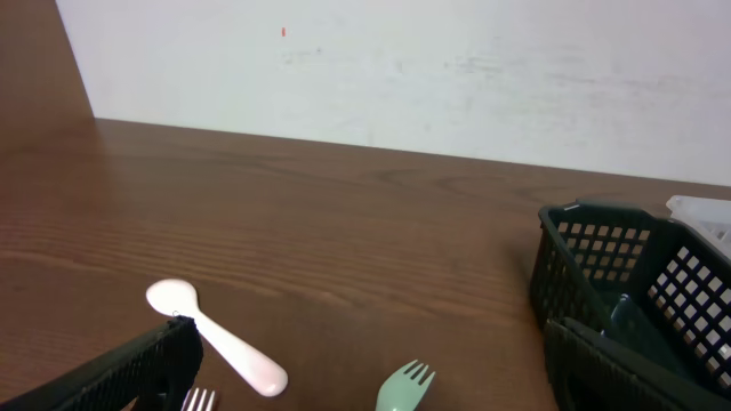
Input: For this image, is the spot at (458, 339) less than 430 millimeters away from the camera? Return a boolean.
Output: true
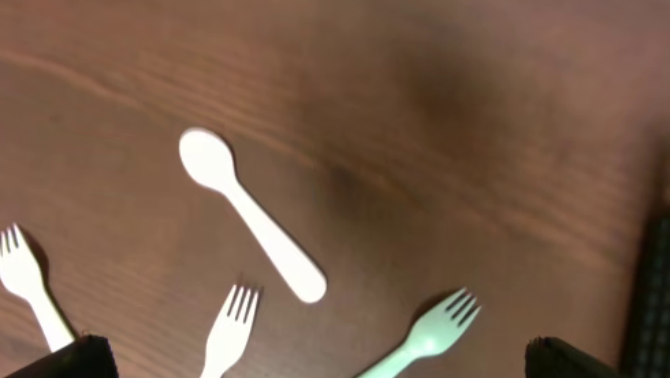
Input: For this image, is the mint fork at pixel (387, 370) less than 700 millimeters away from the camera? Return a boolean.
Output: true
